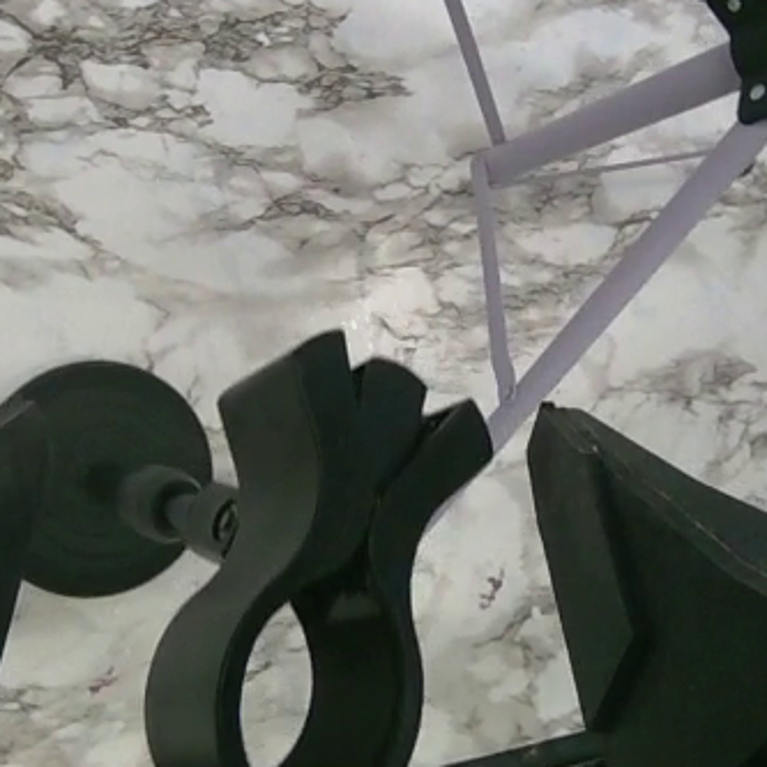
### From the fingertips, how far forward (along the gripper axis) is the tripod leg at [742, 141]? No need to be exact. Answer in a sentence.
The approach depth from the fingertips to the tripod leg at [742, 141] is about 16 cm.

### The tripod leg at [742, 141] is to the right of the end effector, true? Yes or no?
yes

